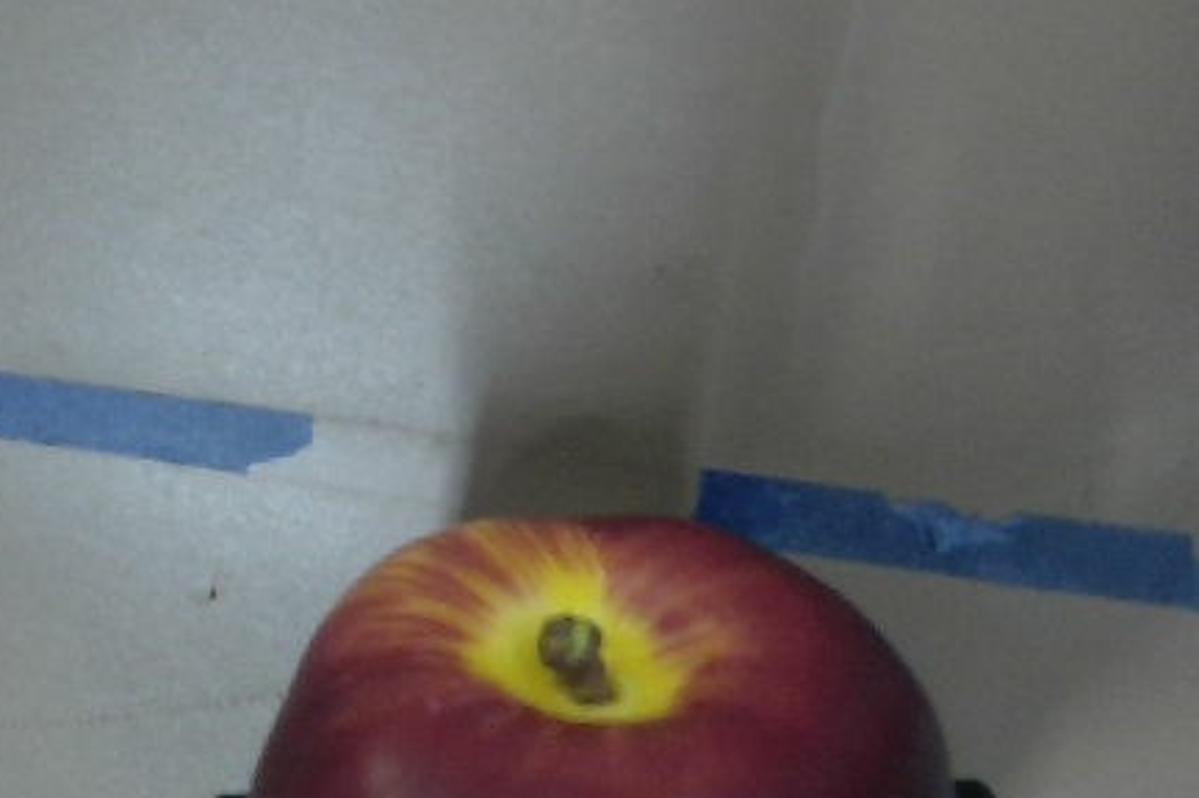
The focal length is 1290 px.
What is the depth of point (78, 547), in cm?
18.4
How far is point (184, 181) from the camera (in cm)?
16.2
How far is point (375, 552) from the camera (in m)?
0.18
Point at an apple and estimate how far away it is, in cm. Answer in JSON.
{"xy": [596, 782], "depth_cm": 11.1}
